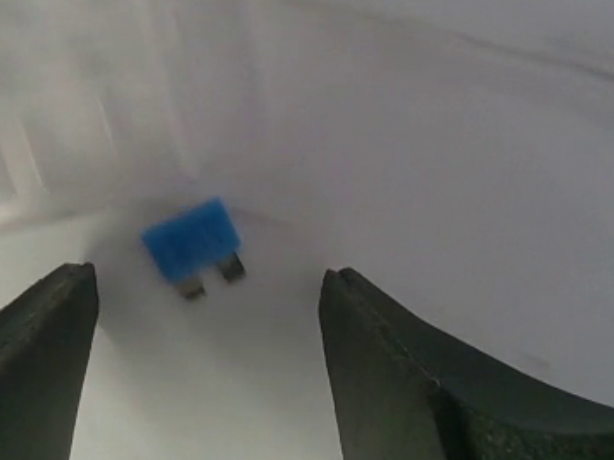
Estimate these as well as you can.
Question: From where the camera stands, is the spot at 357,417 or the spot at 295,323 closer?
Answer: The spot at 357,417

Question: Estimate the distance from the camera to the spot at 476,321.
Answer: About 16.5 cm

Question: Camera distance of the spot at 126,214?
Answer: About 14.7 cm

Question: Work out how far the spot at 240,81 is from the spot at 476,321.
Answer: About 7.8 cm

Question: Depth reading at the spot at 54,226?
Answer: About 14.5 cm

